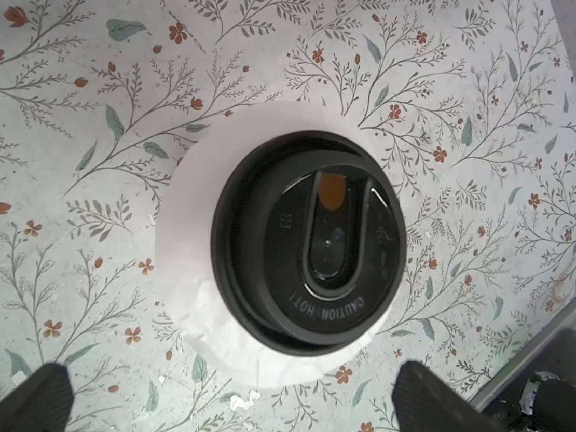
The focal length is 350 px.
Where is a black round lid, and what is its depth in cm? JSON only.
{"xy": [309, 213], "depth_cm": 13.2}
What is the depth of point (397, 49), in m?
0.37
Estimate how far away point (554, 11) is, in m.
0.49
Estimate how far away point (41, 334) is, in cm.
27.1
